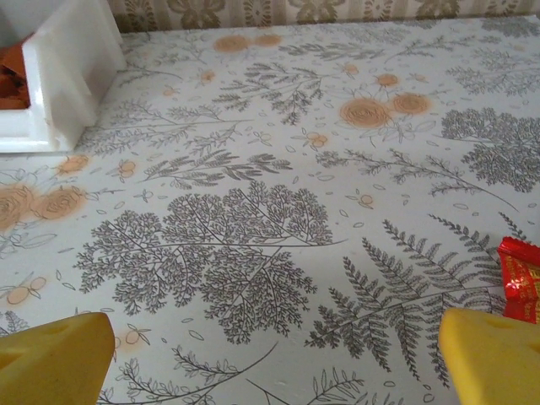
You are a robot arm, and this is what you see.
Looking down the gripper's axis, how far ahead of the tips is the red snack packet @ <520, 256>? (Unit: cm) No need to be exact. Just the number. -> 7
Does the red snack packet @ <520, 256> lie on the left-hand or right-hand side of the gripper? -> right
